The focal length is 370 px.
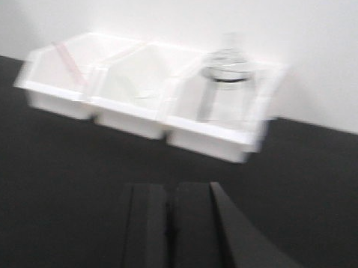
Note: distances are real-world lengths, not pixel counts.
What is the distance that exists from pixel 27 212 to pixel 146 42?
46.5 cm

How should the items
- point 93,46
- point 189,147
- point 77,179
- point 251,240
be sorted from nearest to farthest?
1. point 251,240
2. point 77,179
3. point 189,147
4. point 93,46

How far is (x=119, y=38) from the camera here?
0.85m

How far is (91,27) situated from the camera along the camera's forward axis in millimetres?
872

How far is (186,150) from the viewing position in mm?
648

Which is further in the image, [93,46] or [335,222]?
[93,46]

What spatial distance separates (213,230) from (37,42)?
985mm

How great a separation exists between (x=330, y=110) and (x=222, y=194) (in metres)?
0.69

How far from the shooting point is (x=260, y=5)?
69.3 cm

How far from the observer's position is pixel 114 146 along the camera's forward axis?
65.3 cm

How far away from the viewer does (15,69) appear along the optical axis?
0.95 meters

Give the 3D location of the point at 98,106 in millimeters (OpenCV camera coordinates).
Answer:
(-147, -51, 668)

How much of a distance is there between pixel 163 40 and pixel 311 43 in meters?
0.31

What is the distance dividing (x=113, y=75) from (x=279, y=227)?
1.325ft

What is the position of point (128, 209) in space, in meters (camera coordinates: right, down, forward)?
(-0.014, 0.020, 0.100)

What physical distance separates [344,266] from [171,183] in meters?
0.25

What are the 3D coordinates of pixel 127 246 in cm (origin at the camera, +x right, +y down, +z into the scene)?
(-1.2, 2.6, 8.5)

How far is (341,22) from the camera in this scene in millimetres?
652

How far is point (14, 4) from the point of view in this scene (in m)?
0.93

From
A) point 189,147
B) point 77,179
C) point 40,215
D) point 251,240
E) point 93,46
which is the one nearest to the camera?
point 251,240

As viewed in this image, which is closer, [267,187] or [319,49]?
[267,187]

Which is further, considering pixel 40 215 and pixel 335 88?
pixel 335 88

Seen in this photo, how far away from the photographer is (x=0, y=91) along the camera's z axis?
82.3 cm
